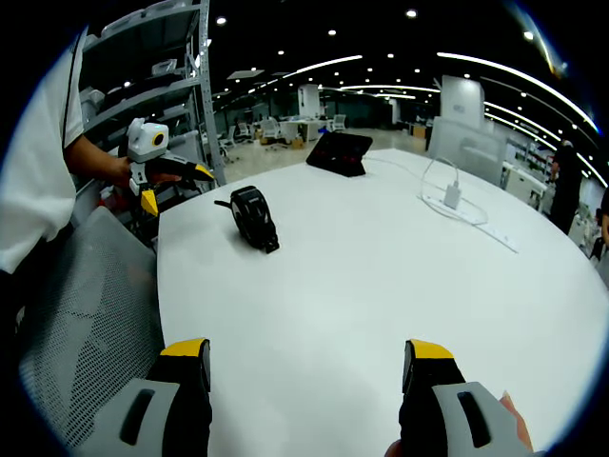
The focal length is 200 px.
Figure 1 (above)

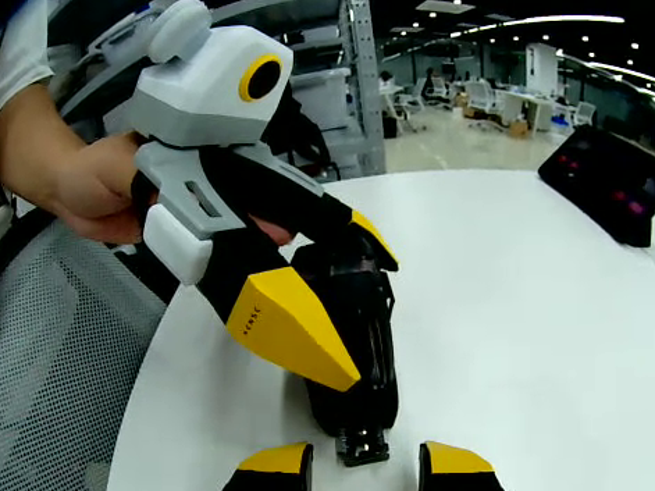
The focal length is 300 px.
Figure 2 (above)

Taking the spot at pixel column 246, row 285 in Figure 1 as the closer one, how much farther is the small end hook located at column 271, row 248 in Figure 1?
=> 0.050 m more distance.
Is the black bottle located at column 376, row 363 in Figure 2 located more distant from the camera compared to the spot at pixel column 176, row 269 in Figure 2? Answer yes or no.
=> yes
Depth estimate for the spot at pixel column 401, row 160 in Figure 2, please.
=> That's 2.706 m.
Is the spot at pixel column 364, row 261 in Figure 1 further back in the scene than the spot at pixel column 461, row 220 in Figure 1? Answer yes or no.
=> no
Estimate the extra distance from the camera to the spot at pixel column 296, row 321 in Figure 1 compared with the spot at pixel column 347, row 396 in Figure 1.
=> 0.070 m behind.
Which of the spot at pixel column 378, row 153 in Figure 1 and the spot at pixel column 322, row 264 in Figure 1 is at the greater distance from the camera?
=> The spot at pixel column 378, row 153 in Figure 1.
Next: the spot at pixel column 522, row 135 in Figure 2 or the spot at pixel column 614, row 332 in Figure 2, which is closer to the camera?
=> Looks like the spot at pixel column 614, row 332 in Figure 2.
